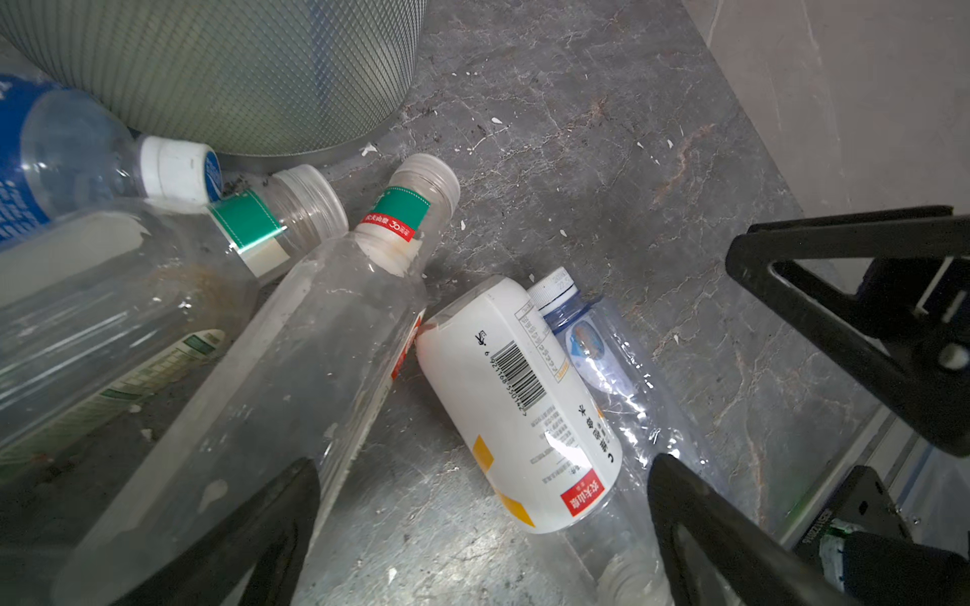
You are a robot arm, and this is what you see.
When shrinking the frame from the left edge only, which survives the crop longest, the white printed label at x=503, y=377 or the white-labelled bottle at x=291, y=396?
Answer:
the white printed label
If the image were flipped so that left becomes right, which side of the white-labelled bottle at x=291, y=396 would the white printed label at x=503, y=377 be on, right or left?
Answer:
left
